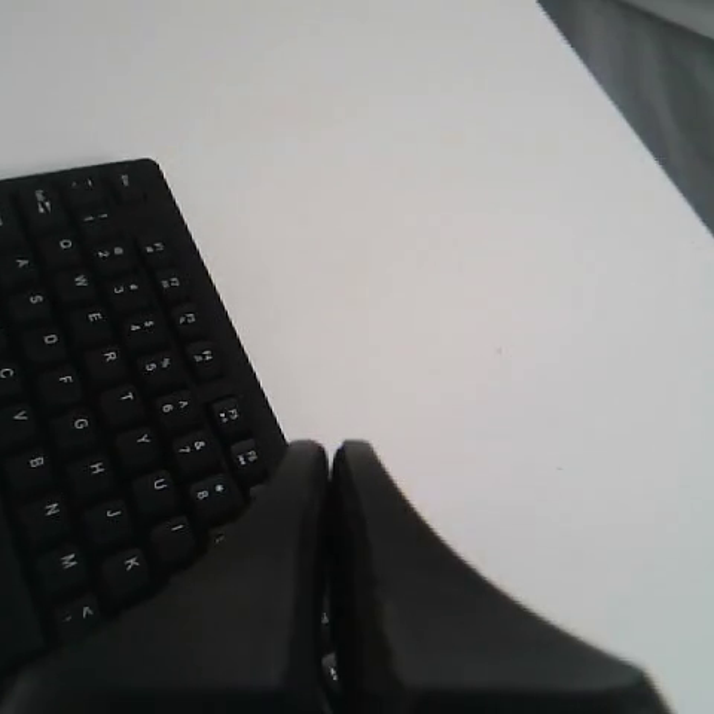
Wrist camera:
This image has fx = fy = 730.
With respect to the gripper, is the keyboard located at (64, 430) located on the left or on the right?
left
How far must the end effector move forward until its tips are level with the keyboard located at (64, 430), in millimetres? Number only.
145
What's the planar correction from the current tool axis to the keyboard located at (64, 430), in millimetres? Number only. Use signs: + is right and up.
(-95, -59)
